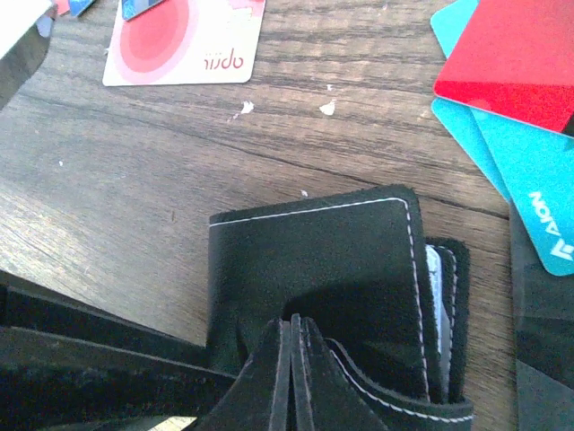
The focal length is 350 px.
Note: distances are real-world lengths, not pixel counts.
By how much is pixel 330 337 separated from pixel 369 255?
2.5cm

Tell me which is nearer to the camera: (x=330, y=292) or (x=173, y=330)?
(x=330, y=292)

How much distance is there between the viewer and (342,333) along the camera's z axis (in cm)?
9.3

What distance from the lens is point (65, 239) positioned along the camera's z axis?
172 mm

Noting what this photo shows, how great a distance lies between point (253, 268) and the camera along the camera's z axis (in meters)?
0.10

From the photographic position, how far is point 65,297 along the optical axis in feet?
0.34

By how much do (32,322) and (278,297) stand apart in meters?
0.07

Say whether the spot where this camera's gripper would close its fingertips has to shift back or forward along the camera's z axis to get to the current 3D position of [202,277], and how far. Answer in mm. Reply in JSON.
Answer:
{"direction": "forward", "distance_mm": 41}

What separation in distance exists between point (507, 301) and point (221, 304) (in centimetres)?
8.2

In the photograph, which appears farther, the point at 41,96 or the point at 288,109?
the point at 41,96

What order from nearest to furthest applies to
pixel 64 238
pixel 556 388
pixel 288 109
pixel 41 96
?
pixel 556 388
pixel 288 109
pixel 64 238
pixel 41 96

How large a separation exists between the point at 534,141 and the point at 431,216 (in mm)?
33

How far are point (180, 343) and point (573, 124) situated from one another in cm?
13.1

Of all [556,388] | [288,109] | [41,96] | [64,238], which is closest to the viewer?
[556,388]

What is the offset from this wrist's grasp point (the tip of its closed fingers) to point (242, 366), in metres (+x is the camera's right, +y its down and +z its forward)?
(-0.015, 0.012, 0.011)

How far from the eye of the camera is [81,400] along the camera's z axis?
6.2cm

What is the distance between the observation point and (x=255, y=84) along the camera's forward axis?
5.35 inches

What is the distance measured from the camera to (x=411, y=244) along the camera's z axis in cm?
8.7

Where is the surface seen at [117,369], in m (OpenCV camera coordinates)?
(-0.033, 0.030, 0.069)

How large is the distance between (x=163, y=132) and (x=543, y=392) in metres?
0.16

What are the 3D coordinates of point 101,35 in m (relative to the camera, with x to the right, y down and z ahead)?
(-0.094, -0.093, 0.178)

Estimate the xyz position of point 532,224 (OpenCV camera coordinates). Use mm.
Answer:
(65, 2, 91)

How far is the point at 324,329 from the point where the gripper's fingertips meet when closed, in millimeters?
10

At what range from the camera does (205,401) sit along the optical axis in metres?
0.09

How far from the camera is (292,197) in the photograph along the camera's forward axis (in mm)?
124

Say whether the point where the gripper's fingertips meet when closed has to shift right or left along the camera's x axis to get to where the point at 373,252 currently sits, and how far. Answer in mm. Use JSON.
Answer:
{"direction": "right", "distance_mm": 21}

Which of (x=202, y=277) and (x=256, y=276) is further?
(x=202, y=277)
